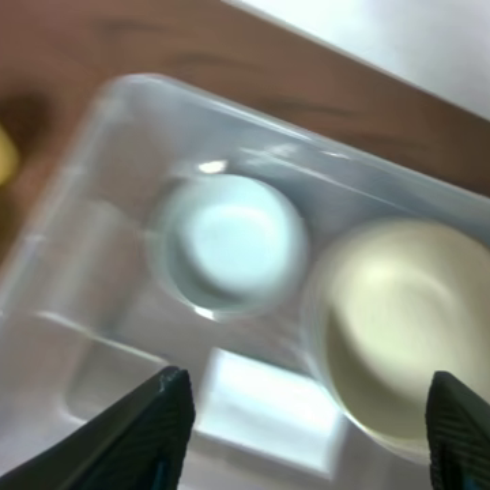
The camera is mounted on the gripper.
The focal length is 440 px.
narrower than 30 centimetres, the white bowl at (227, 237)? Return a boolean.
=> true
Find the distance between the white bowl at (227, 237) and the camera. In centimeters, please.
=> 41.4
